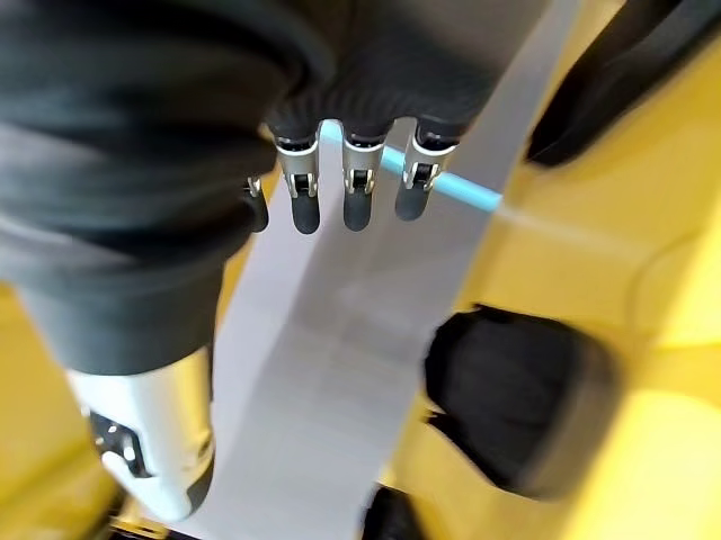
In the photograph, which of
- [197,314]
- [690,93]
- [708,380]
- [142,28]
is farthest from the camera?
[690,93]

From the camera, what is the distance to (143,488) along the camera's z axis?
0.078 metres

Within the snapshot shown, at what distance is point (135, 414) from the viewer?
0.068 m

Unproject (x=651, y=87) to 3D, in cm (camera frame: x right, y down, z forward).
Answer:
(22.7, -14.8, 26.0)

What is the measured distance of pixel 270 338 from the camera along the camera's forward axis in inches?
29.89

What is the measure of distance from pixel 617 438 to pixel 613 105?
0.256 meters

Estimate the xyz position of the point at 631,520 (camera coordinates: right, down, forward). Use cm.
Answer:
(13.5, 11.0, 16.5)

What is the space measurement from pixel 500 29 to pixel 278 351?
0.735 meters

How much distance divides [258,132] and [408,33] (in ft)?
0.110

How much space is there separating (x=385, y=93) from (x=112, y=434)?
91mm

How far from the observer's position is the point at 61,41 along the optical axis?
3.6 cm

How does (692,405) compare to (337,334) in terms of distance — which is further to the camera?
(337,334)

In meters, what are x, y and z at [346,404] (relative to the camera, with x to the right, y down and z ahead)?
(0.006, 0.250, 0.757)

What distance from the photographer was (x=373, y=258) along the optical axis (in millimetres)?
763

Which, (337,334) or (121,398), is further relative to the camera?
(337,334)

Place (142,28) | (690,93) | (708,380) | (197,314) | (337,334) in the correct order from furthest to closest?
(337,334) → (690,93) → (708,380) → (197,314) → (142,28)

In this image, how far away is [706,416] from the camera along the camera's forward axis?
154 mm

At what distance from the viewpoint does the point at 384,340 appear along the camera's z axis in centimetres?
76.0

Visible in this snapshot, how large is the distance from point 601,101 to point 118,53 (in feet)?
1.194

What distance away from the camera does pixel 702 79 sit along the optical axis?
0.220 meters

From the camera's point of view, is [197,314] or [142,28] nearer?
[142,28]

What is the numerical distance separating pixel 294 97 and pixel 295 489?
2.734 ft

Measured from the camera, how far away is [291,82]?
0.207ft
